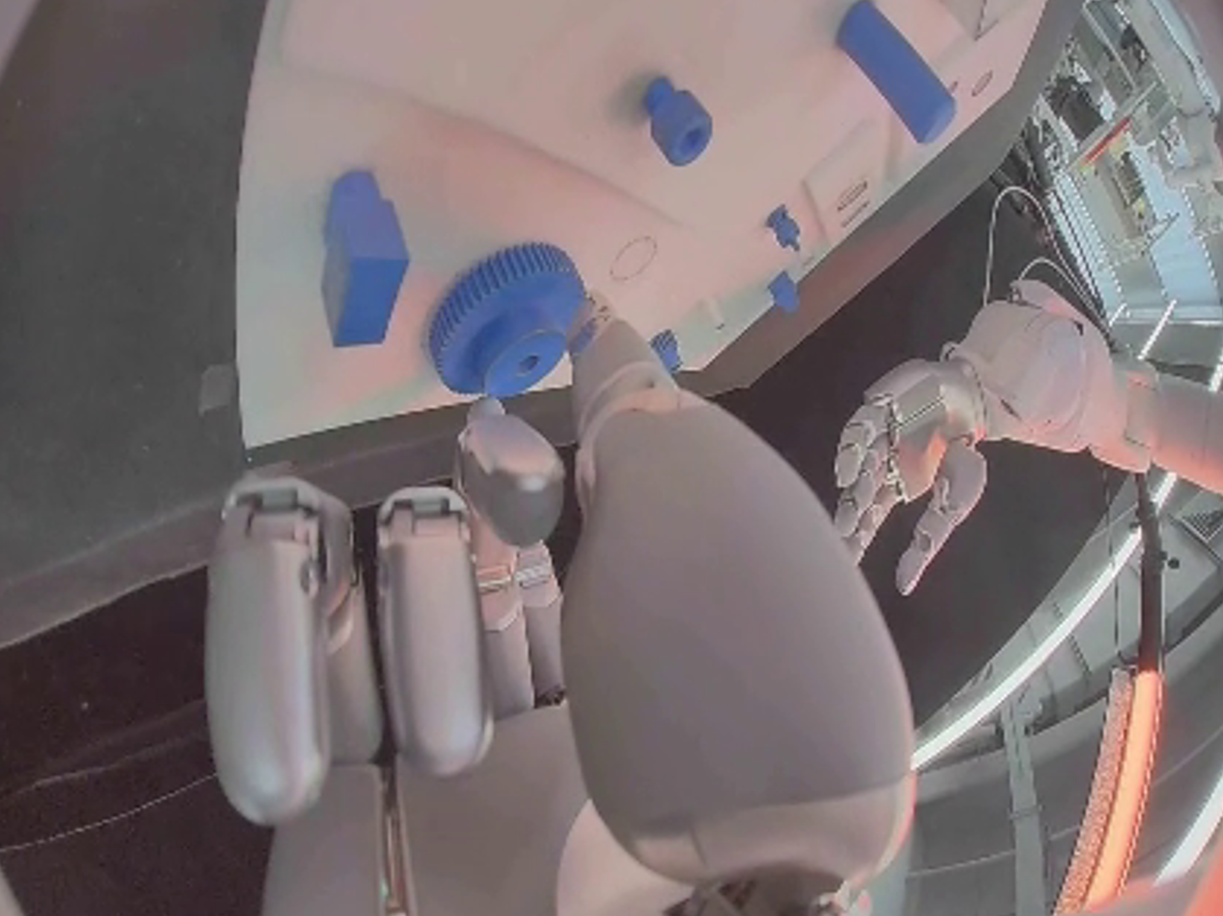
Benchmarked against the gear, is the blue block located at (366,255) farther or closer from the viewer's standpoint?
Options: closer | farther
closer
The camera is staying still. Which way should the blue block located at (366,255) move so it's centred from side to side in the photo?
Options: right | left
right
